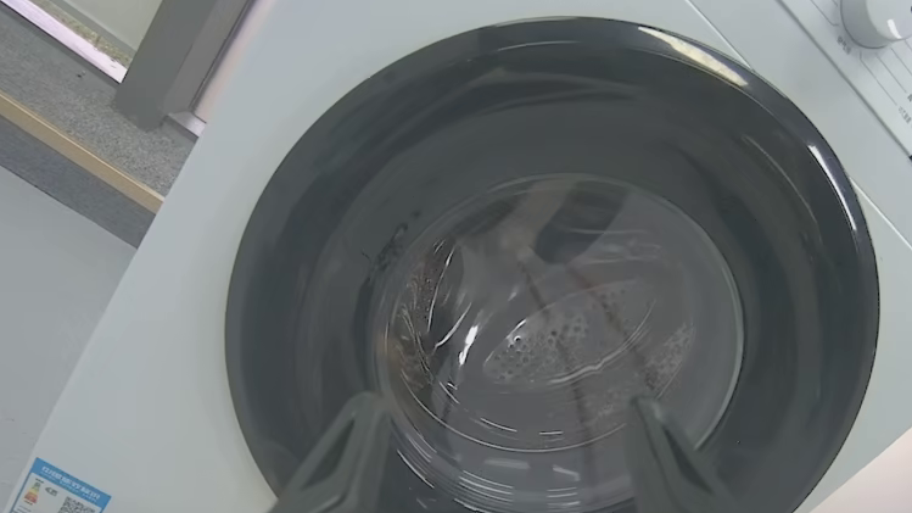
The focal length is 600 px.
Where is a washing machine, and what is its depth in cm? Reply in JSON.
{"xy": [615, 161], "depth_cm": 40.8}
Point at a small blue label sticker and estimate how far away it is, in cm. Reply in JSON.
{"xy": [57, 508], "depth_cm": 50.9}
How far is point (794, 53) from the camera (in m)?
0.396
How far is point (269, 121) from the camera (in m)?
0.387
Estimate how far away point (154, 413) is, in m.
0.472
